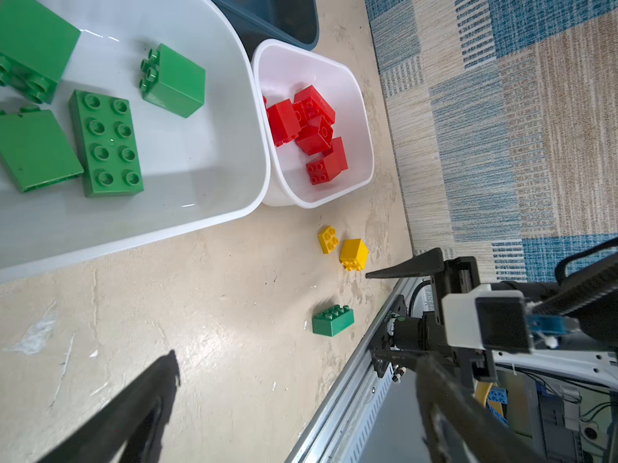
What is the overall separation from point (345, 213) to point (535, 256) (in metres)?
0.519

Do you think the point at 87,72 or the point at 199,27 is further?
the point at 199,27

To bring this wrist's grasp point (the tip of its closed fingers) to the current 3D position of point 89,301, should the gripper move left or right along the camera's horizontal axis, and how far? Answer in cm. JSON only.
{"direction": "left", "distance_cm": 14.8}

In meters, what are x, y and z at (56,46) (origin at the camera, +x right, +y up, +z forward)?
(-0.150, 0.104, 0.144)

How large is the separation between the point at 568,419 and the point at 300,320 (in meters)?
0.917

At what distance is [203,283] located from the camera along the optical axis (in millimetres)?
244

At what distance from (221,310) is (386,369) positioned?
40.6 centimetres

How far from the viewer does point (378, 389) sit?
50.6cm

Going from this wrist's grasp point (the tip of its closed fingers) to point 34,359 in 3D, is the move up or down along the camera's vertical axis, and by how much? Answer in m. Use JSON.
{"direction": "down", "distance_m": 0.025}

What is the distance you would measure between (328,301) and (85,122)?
1.133 feet

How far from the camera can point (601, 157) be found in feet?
1.790

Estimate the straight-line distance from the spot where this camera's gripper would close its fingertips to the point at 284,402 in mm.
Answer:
264

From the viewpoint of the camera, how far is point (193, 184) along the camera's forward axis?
239 mm

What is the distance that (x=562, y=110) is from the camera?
21.82 inches

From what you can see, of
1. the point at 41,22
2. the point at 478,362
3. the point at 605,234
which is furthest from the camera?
the point at 605,234

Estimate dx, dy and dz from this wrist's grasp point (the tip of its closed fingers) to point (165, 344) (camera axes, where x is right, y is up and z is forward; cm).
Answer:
(-11.5, -3.9, 11.7)

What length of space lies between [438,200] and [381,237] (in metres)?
0.252

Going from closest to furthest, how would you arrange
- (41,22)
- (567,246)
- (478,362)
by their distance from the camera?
(41,22)
(478,362)
(567,246)

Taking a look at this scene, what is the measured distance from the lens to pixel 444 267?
27.5cm

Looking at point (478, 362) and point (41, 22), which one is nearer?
point (41, 22)

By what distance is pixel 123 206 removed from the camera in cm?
19.3

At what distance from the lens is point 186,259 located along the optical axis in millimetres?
233

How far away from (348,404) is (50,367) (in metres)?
0.391

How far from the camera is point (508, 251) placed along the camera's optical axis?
26.75 inches

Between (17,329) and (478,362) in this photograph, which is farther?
(478,362)

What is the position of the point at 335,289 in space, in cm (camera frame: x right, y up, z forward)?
(4.0, -8.8, 42.4)

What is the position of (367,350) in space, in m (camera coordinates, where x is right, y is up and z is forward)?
(0.107, -0.207, 0.493)
